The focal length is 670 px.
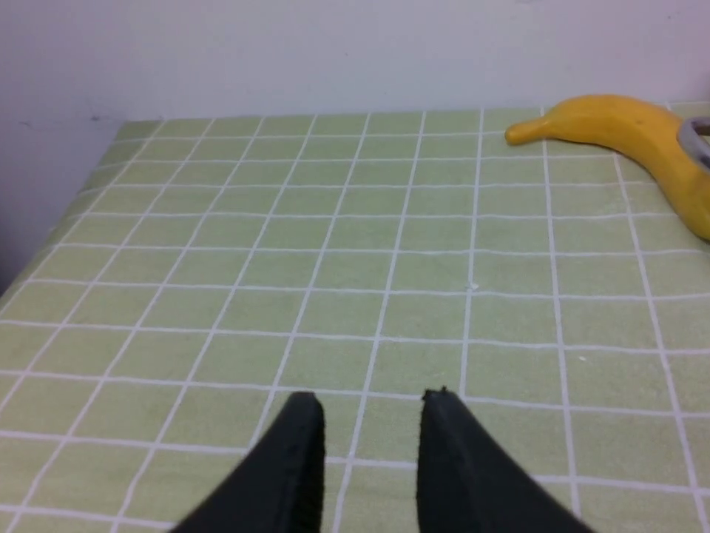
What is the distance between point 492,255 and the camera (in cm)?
40.2

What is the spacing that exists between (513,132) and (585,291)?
0.182 meters

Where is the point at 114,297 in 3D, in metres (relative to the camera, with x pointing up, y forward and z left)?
(-0.019, 0.410, 0.147)

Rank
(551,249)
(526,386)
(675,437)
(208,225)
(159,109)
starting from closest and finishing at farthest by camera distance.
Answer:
1. (675,437)
2. (526,386)
3. (551,249)
4. (208,225)
5. (159,109)

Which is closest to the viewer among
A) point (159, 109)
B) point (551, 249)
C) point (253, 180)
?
point (551, 249)

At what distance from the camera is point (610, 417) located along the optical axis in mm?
297

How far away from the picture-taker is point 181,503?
0.286 m

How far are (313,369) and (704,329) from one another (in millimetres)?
196

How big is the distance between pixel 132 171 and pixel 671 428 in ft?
1.417

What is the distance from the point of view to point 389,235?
1.417ft

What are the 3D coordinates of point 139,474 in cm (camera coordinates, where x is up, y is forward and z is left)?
(-9.4, 30.0, 9.7)

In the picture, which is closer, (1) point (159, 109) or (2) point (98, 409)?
(2) point (98, 409)

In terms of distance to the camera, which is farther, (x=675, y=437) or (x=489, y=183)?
(x=489, y=183)

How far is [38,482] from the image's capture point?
11.92 inches

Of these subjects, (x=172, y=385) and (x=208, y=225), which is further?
(x=208, y=225)

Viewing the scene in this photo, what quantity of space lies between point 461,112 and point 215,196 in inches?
8.55

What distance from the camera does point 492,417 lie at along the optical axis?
305 mm

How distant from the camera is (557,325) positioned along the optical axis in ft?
1.142

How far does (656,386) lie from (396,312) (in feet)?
0.443

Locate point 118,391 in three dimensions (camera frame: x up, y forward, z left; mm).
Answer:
(-64, 344, 121)

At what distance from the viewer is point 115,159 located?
1.851ft

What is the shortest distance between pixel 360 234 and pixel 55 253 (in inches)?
8.23

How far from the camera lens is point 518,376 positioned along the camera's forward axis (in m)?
0.323
